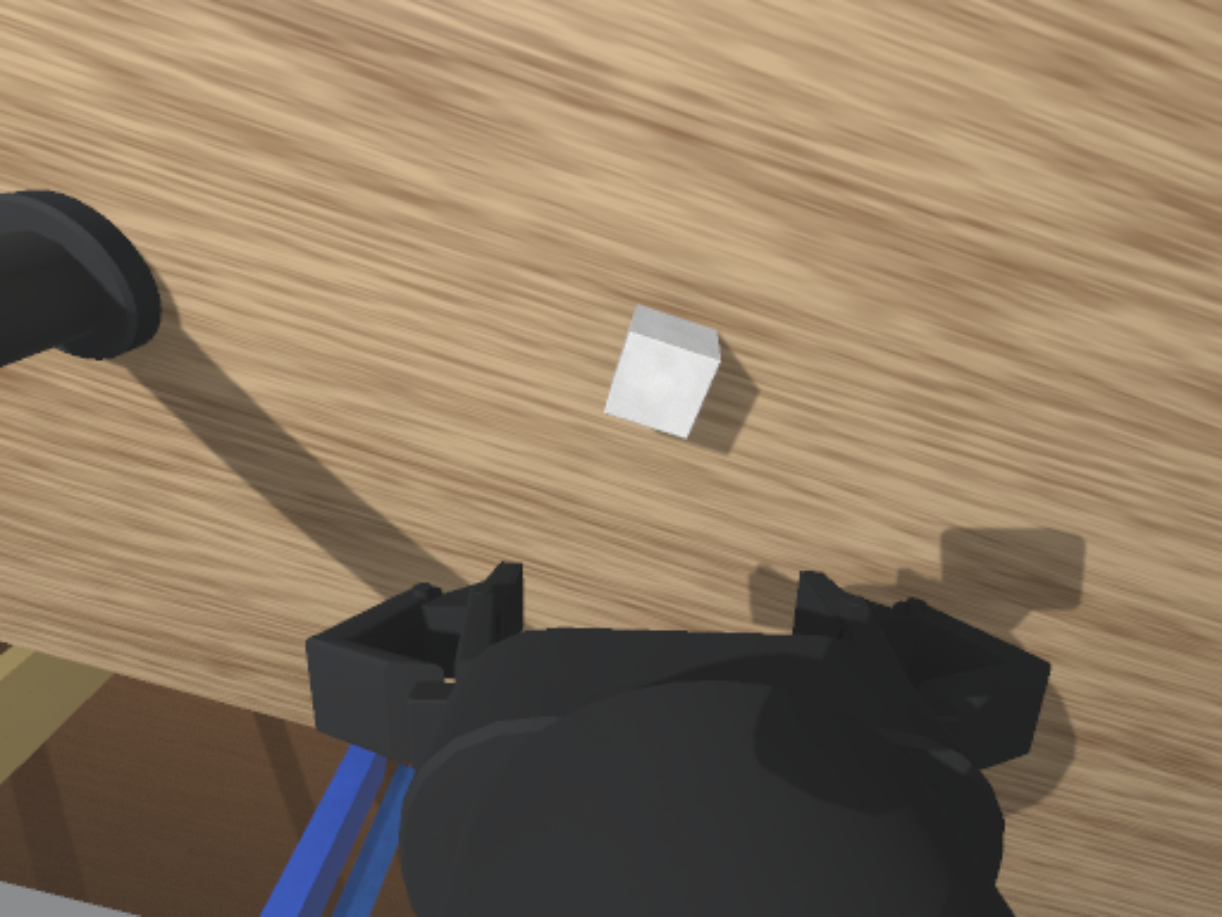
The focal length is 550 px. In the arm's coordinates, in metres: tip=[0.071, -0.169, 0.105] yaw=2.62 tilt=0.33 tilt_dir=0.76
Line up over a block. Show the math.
Block: pixel (664, 371)
Spot straight below the gripper: (670, 402)
Gap right in the image ≈ -0.004 m
Gap up in the image ≈ 0.015 m
Image right, in the arm's axes = (cos(yaw), sin(yaw)) = (cos(2.62), sin(2.62)) = (-0.867, 0.498)
Image up, in the arm's axes = (-sin(yaw), cos(yaw)) = (-0.498, -0.867)
Move = gap right × image right + gap up × image up = -0.004 × (-0.867, 0.498) + 0.015 × (-0.498, -0.867) = (-0.004, -0.015) m
Target = tip + move = (0.071, -0.169) + (-0.004, -0.015) = (0.067, -0.184) m
Length of the move = √((-0.004)² + (-0.015)²) = 0.016 m
Lined up before moving (within 0.02 m)? 0.016 < 0.02, so yes
